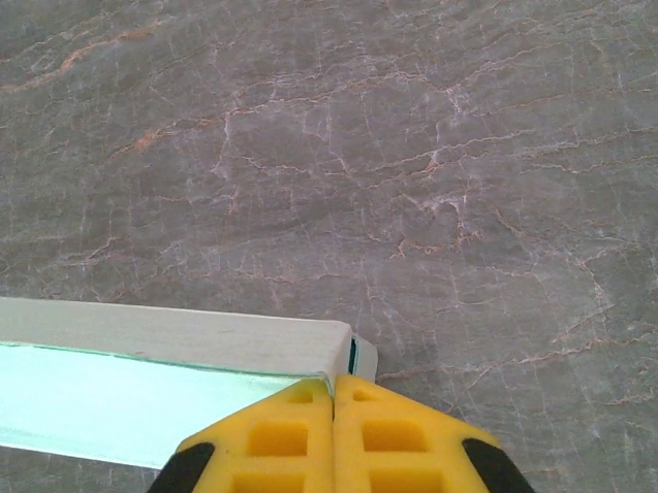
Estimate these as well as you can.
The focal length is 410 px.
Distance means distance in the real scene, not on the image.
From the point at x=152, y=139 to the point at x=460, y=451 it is 282 millimetres.
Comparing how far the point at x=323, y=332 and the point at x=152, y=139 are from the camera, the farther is the point at x=152, y=139.
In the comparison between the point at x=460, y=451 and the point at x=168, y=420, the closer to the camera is the point at x=460, y=451.
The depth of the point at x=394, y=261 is 223 millimetres.
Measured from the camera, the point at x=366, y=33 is 270 millimetres away.
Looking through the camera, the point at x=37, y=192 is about 287 millimetres away.
